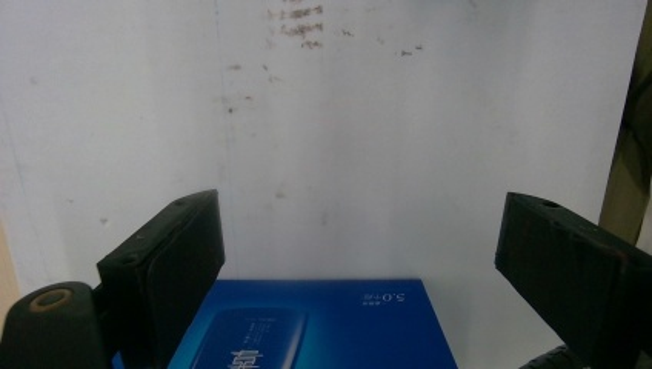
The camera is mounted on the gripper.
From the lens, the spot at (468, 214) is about 26.9 centimetres away.
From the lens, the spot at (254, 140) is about 26.1 centimetres away.
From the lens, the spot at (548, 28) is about 23.3 centimetres away.
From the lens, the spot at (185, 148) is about 26.5 centimetres away.
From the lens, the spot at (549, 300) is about 7.5 centimetres away.
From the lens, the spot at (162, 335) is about 6.7 centimetres away.
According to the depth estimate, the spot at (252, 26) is 24.0 centimetres from the camera.
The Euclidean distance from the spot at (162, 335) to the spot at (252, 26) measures 22.7 centimetres.
